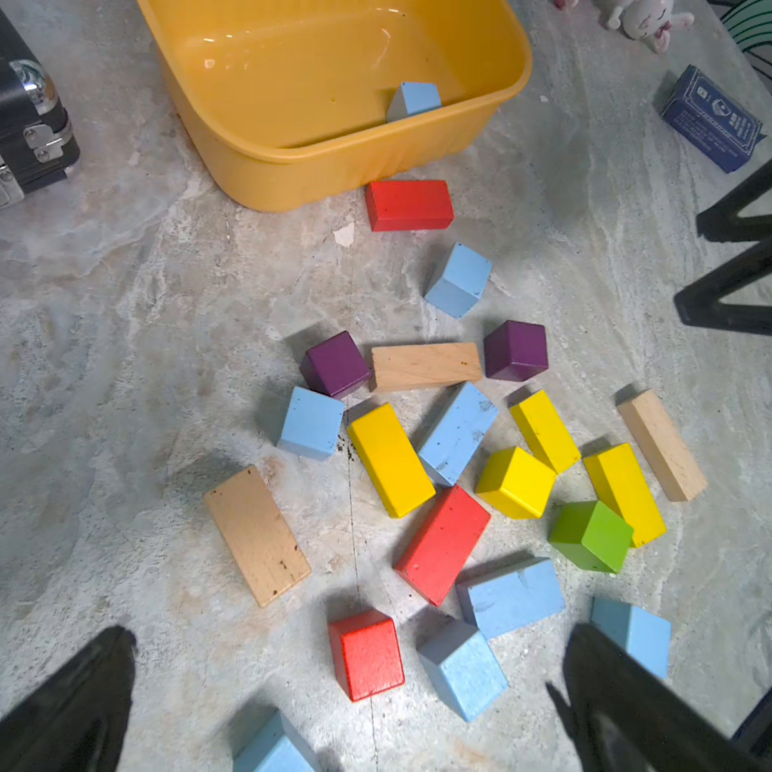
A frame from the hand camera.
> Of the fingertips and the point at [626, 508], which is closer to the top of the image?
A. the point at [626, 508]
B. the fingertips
A. the point at [626, 508]
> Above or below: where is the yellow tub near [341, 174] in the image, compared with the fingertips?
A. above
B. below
A. above
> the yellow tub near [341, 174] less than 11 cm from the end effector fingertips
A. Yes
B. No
B. No
